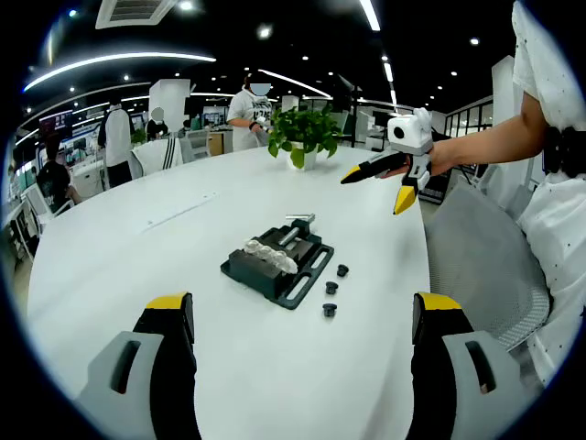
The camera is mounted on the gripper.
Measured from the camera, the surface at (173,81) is 391.7 centimetres away.
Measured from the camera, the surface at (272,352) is 17.1 centimetres away.
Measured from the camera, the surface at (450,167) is 28.7 centimetres away.
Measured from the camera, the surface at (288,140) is 81.2 centimetres away.
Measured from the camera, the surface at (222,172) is 81.3 centimetres away.
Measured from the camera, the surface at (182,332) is 6.1 centimetres away.
